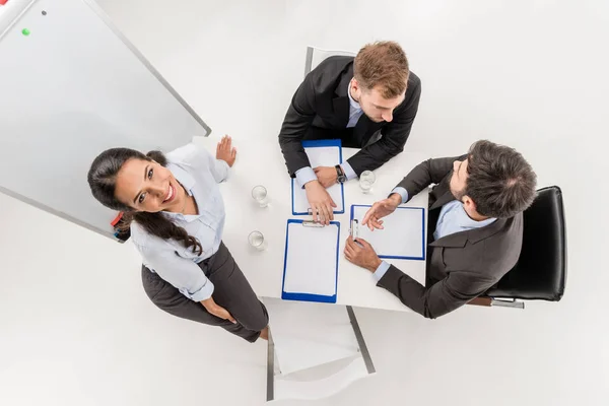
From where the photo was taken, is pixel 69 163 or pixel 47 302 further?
pixel 47 302

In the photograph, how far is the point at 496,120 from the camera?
255cm

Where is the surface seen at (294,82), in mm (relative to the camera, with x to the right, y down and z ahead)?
(-71, -882, 2738)

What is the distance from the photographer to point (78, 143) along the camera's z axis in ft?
5.51

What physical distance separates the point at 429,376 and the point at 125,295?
78.1 inches

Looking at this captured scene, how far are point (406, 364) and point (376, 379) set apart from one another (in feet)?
0.67

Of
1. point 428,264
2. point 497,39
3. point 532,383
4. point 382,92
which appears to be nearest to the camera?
point 382,92

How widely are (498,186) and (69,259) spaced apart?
2607mm

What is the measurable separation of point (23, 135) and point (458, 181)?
1660 millimetres

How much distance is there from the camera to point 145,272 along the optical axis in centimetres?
156

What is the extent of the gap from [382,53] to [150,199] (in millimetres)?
946

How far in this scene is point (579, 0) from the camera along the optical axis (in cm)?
272

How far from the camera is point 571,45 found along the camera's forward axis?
8.66 feet

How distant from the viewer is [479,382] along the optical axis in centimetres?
222

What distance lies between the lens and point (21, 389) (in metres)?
2.29

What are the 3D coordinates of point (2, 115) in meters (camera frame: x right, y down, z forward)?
(-1.09, -0.32, 1.35)

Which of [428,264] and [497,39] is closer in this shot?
[428,264]

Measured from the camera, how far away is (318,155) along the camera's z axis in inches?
68.6

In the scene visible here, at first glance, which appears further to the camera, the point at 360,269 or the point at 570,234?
the point at 570,234

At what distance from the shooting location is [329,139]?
190cm

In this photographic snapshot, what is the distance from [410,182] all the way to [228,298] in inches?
37.2

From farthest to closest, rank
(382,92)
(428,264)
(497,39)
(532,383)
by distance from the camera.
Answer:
1. (497,39)
2. (532,383)
3. (428,264)
4. (382,92)

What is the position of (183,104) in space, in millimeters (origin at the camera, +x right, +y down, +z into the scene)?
(-693, -565, 2133)
